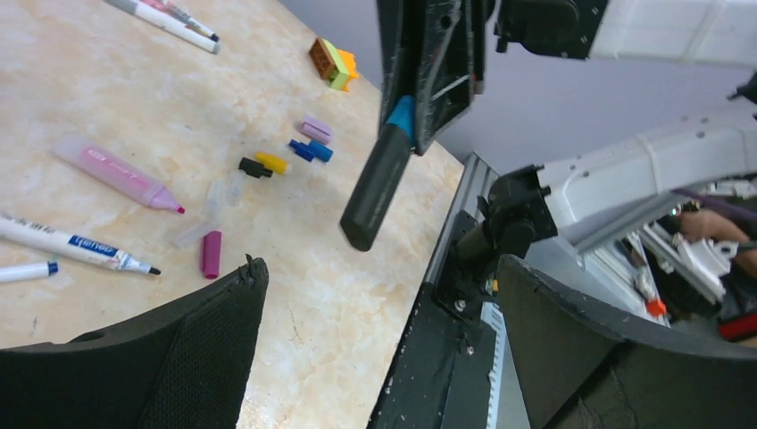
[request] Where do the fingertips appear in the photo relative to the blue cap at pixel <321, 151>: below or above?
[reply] below
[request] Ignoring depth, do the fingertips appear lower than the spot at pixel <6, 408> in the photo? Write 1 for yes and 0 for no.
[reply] 0
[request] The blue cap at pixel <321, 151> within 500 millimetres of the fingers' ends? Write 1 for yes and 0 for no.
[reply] 1
